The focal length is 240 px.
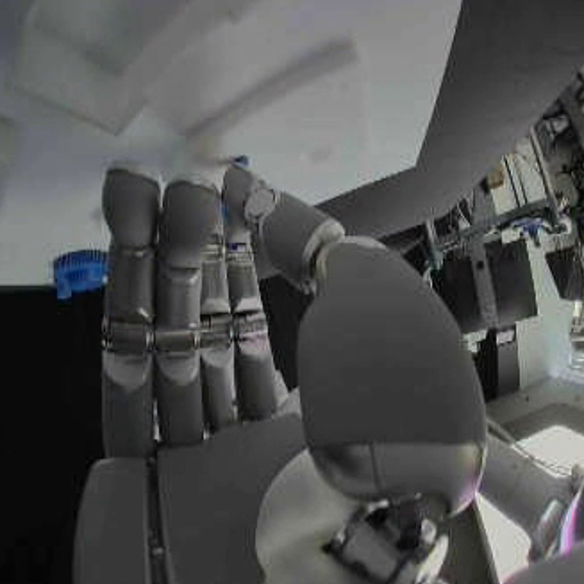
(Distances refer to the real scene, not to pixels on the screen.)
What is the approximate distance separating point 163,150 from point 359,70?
0.102m

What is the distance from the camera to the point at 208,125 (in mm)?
100

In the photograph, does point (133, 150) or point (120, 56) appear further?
point (133, 150)

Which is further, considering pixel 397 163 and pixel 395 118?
pixel 397 163

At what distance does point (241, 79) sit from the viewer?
0.269 feet

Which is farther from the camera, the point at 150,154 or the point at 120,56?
the point at 150,154

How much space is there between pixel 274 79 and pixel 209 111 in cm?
3.1

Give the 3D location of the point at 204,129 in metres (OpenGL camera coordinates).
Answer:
(-0.042, 0.063, -0.101)

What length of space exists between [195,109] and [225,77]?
0.77 inches

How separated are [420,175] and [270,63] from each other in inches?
9.75

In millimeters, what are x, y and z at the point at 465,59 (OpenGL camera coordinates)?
(103, 105, -94)

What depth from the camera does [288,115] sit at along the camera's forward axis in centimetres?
11.0

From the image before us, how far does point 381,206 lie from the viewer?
1.135ft

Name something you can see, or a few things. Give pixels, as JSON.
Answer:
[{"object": "small blue gear", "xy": [79, 270]}]

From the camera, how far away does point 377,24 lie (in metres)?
0.069

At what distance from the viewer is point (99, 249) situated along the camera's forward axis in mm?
176

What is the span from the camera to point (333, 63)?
0.086m

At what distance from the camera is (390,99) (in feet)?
0.378
